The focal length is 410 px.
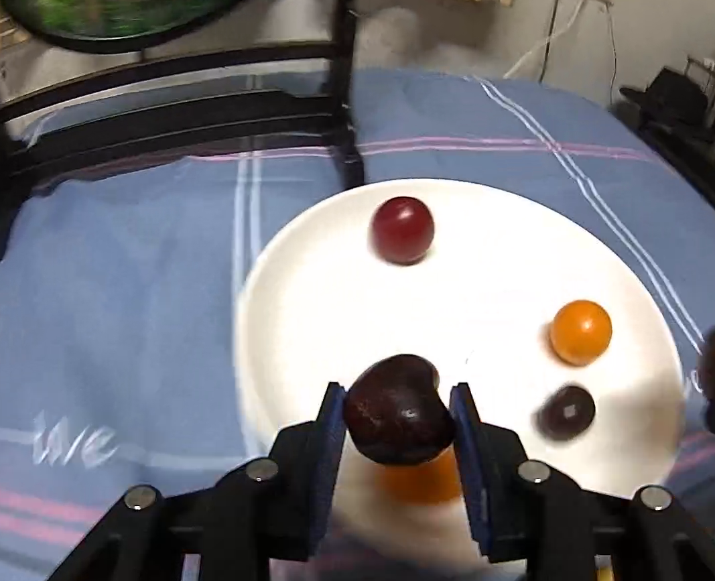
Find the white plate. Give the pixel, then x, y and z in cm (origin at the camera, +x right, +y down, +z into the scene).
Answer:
[289,291], at (-3.8, 0.1, 23.0)

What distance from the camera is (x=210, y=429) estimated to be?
0.625 feet

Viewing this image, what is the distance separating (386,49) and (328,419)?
1027 millimetres

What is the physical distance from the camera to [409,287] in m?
0.26

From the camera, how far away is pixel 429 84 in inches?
18.95

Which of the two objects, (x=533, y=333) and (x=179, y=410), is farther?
(x=533, y=333)

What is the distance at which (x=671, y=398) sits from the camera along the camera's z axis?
7.02 inches

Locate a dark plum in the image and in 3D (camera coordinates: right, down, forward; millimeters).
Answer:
(399,417), at (10, 33, 102)

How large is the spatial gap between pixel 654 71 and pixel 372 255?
1.40 metres

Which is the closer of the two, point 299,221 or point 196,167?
point 299,221

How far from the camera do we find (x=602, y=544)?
0.06 metres

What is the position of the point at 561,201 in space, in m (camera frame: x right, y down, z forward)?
(0.179, -0.080, 0.328)

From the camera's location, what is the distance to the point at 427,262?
27.1cm

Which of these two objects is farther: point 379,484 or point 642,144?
point 642,144

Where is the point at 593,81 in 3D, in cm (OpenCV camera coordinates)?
(71.1, -65.0, 99.6)

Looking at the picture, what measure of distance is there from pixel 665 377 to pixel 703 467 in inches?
2.72

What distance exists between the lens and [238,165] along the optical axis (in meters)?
0.35

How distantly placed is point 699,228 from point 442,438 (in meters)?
0.43

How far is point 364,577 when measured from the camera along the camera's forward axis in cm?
14.6
